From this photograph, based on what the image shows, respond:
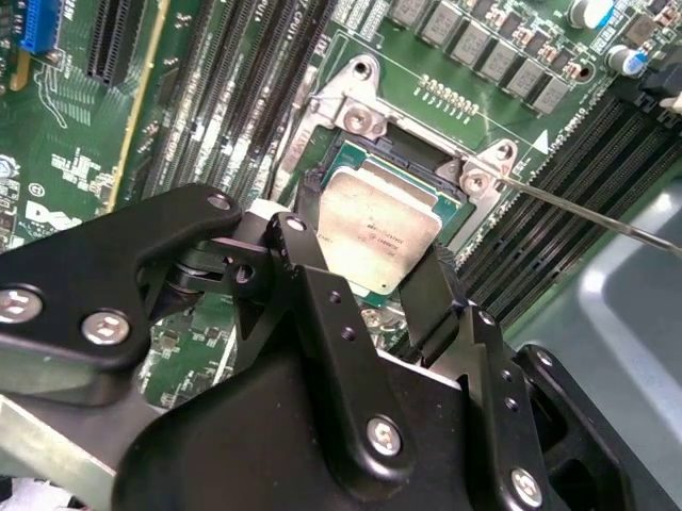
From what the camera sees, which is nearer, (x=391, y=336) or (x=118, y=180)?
(x=118, y=180)

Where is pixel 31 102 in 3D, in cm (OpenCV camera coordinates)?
(-9.7, -4.7, 13.1)

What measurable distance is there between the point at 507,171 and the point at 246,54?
0.309 feet

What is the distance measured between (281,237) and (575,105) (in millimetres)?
106

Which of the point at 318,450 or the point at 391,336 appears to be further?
the point at 391,336

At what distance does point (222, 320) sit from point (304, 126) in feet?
0.31

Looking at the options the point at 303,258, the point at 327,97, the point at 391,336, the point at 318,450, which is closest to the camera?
the point at 318,450

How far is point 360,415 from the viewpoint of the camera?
6.3cm

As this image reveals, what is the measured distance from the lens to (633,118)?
0.14m

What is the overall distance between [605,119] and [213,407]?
5.64 inches

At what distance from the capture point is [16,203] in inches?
5.90

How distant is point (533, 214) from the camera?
157mm

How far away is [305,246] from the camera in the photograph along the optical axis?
0.348 feet

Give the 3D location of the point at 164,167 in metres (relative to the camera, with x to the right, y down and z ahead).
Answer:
(-0.059, -0.029, 0.141)

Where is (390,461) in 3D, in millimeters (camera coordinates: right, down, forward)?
(7, 29, 59)

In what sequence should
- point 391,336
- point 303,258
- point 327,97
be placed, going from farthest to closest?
point 391,336
point 327,97
point 303,258

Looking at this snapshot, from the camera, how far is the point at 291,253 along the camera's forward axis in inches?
3.90

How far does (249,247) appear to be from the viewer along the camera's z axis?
0.11 meters

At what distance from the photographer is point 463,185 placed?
14.4cm

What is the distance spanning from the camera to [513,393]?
9.0 cm

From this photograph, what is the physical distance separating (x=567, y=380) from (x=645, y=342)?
0.06 meters

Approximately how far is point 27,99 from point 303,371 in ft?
0.42
